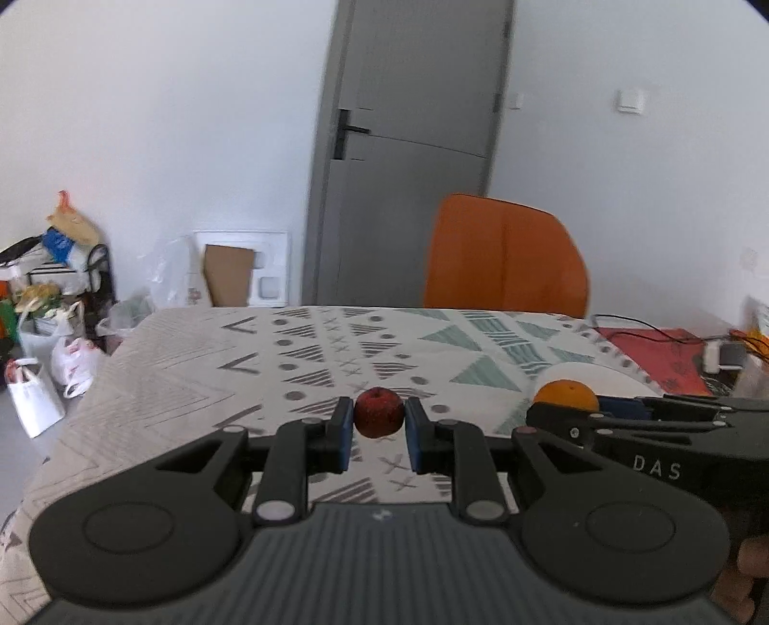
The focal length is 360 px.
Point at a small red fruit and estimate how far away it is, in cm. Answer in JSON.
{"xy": [380, 413], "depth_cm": 13.3}
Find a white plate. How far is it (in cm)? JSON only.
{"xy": [604, 381], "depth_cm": 35.0}
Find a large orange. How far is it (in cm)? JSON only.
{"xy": [570, 393], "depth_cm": 17.7}
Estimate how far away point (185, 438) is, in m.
0.240
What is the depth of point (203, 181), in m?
1.355
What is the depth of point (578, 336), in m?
0.520
